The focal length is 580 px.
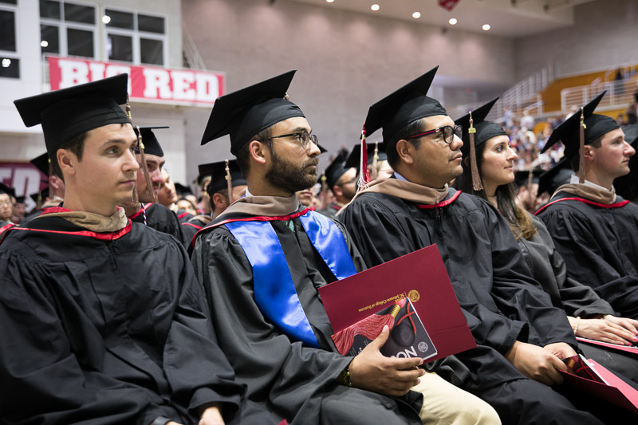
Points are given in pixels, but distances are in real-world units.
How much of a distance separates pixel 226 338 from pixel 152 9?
50.1 feet

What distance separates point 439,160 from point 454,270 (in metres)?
0.62

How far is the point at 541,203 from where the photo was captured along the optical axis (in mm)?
8086

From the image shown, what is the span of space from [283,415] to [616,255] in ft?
9.55

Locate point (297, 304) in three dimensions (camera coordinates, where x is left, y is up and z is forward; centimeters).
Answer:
(10, -41, 260)

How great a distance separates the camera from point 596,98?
4402mm

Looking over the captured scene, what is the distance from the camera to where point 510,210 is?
3.96 m

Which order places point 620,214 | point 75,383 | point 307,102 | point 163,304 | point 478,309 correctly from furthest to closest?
point 307,102
point 620,214
point 478,309
point 163,304
point 75,383

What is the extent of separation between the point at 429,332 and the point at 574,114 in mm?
2729

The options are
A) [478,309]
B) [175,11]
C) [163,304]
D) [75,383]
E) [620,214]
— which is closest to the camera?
[75,383]

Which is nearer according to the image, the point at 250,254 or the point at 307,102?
the point at 250,254

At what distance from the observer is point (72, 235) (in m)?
2.22

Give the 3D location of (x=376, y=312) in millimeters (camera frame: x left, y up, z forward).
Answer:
(-231, -404, 2369)

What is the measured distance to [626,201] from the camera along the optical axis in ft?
14.7

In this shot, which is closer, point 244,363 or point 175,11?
point 244,363

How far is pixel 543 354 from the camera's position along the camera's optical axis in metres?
2.76

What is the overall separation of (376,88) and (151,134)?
19.0m

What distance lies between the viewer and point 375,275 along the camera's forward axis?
236cm

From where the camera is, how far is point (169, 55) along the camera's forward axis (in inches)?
628

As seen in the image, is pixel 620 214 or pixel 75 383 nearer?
pixel 75 383

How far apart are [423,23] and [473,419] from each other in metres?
22.7

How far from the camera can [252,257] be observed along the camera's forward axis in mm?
2594

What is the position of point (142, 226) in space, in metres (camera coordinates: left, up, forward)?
(0.76, -0.06, 2.51)
